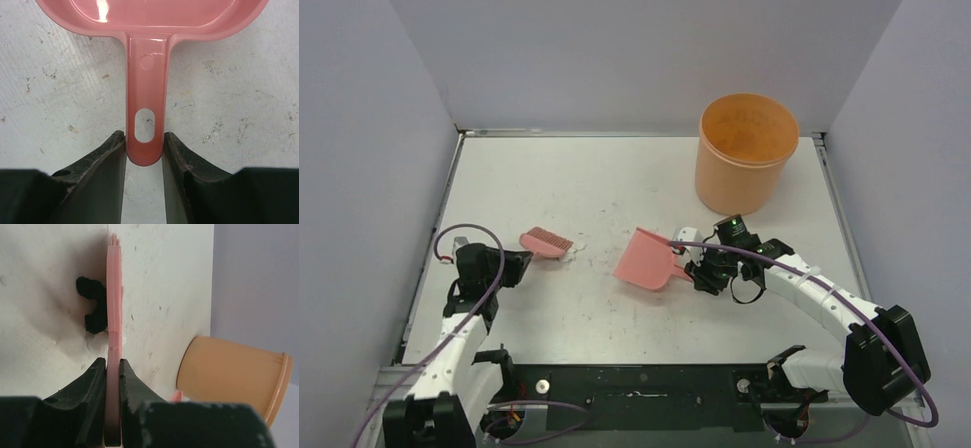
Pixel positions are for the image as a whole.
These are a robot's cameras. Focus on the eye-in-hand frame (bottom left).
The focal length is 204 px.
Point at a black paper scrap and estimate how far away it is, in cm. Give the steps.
Pixel: (97, 323)
Edges: (89, 278), (100, 331)
Size in pixels = √((100 − 89)² + (331 − 278)²) = 54 px
Real size ≈ 6.3 cm
Distance = focal length × real size ÷ size in pixels = 204 × 6.3 ÷ 54 = 23.8 cm
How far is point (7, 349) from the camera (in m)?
0.170
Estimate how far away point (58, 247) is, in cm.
18.0
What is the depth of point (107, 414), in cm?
10.5
